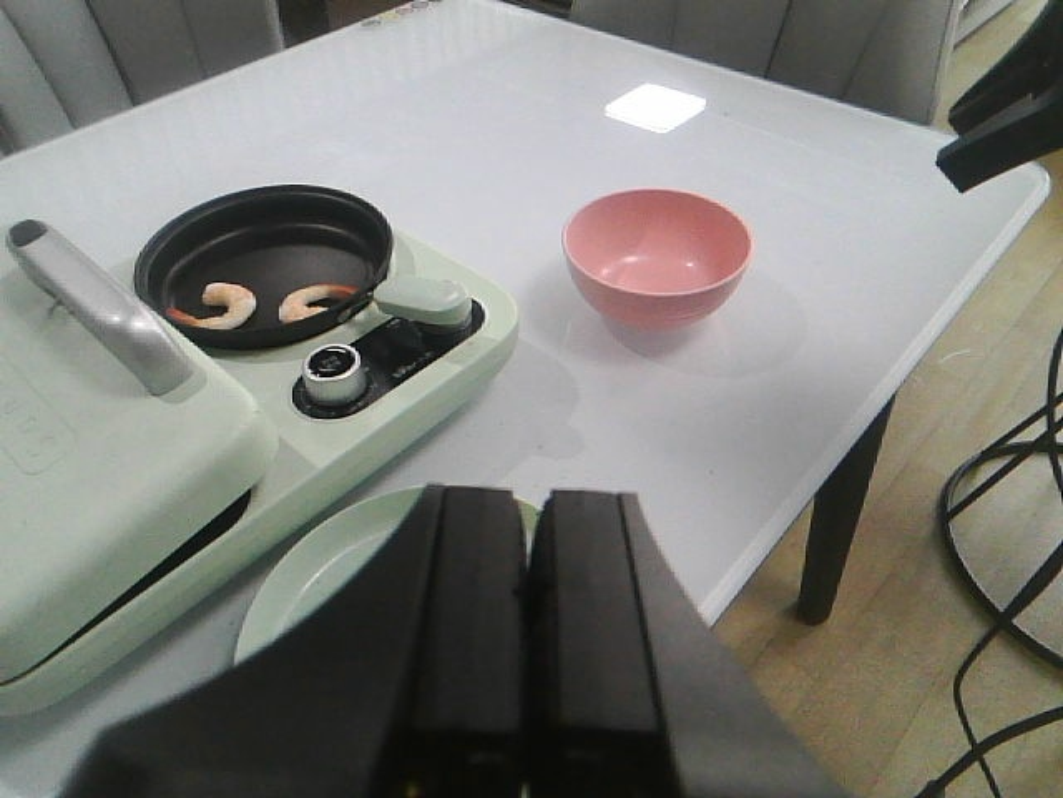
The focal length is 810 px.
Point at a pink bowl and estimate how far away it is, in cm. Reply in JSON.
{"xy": [658, 256], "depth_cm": 63.2}
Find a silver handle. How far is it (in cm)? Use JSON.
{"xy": [102, 303], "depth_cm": 38.5}
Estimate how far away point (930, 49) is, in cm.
86.9
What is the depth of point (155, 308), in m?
0.508
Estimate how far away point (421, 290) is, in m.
0.476
